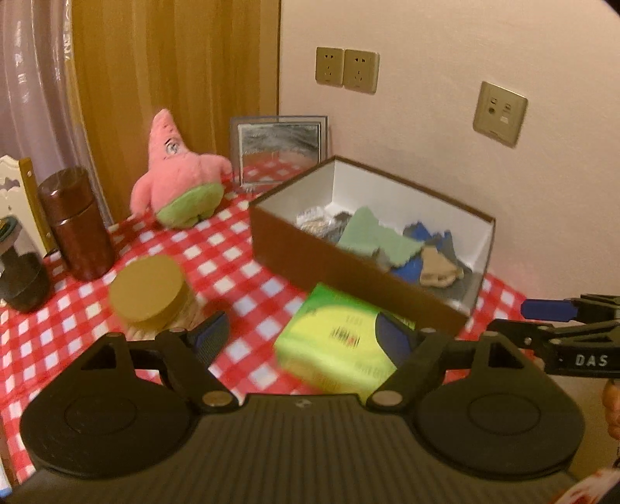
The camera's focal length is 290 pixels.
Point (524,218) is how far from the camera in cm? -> 38.6 centimetres
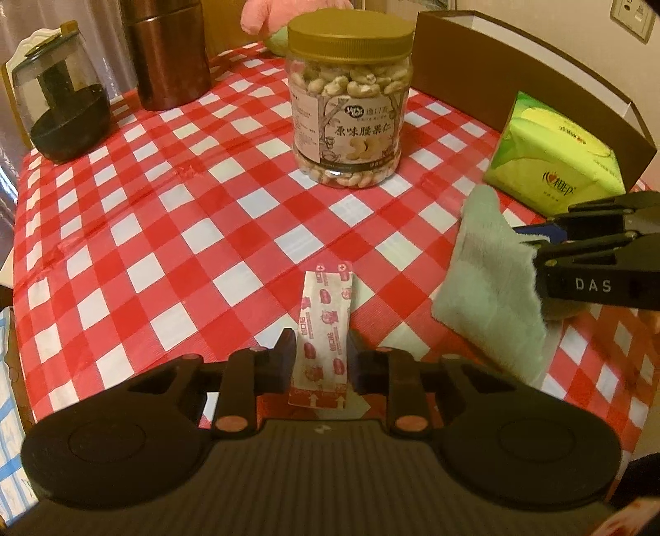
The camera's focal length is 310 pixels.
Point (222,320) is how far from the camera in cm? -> 18.8 centimetres
